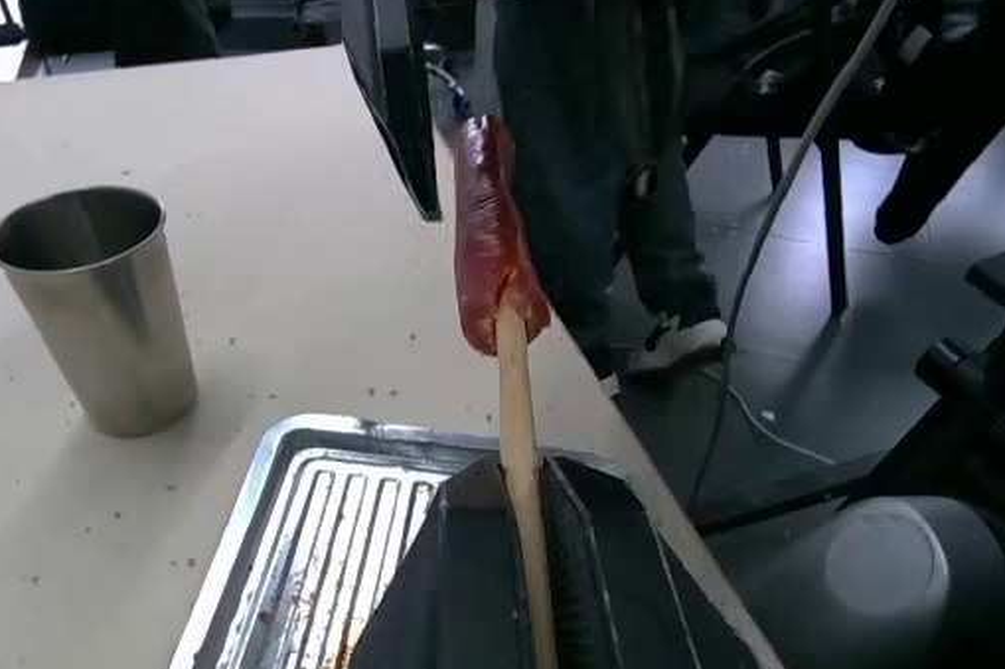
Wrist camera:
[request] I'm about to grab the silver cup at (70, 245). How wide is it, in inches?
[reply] 2.1 inches
